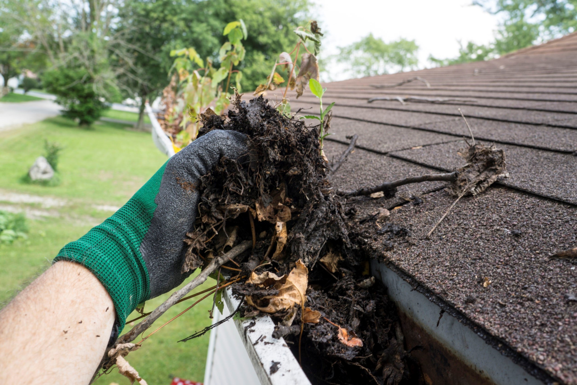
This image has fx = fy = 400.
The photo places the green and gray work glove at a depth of 35.7 cm.
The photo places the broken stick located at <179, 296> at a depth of 33.6 cm.
